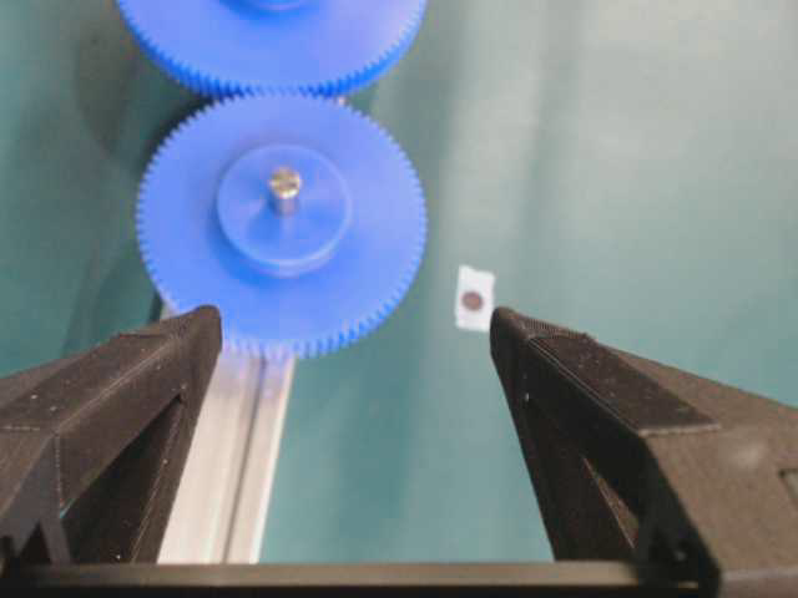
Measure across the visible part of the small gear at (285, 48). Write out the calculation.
Physical span ≈ 12.7 cm
Edge pixels: (142, 48), (408, 48)
Span in the image = 408 − 142 = 266 px
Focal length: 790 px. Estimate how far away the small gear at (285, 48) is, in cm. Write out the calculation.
Depth = focal length × physical span ÷ span in the image = 790 × 12.7 ÷ 266 = 37.7 cm
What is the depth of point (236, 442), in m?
0.347
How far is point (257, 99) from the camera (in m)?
0.355
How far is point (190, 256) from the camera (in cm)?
32.5
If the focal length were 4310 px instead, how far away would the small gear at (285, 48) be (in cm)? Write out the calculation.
Depth = focal length × physical span ÷ span in the image = 4310 × 12.7 ÷ 266 = 205.8 cm
